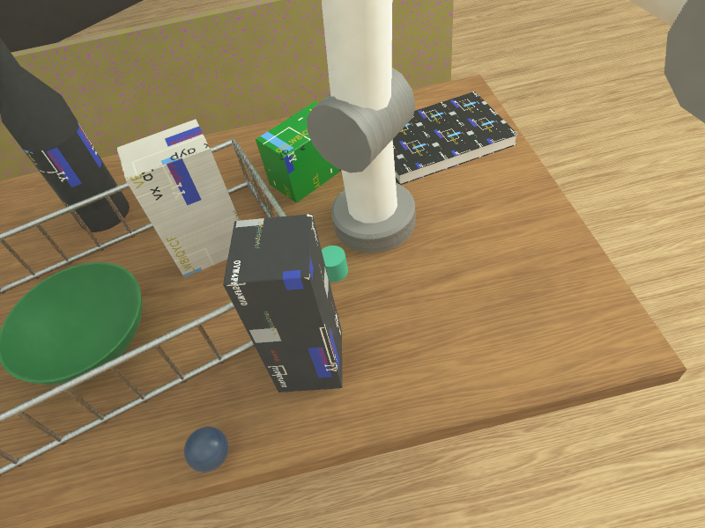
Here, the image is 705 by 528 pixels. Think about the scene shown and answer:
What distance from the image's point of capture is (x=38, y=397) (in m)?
0.50

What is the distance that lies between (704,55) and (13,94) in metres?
0.68

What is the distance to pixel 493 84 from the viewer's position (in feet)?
6.49

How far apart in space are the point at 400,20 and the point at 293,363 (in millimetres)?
761

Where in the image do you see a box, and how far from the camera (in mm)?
(293, 157), 703 mm

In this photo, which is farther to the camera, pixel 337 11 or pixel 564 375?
pixel 564 375

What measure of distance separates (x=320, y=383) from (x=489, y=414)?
176mm

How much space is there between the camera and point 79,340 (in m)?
0.64

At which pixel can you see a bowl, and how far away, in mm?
[71, 324], 654 mm

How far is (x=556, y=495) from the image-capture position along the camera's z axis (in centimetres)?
104.7

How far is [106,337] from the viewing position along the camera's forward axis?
2.089 feet

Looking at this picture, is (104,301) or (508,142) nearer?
(104,301)

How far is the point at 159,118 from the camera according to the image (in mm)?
1052

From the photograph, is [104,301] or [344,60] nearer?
[344,60]

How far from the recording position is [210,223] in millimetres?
646

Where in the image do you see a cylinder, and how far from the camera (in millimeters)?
[335, 263], 633 millimeters

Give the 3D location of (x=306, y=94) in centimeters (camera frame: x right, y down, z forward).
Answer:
(-9.6, -35.2, 107.7)

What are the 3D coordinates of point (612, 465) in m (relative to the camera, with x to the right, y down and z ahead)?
(0.536, 0.416, 1.071)

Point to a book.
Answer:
(448, 137)

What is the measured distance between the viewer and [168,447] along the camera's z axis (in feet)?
1.78

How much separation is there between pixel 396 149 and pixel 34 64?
0.68m
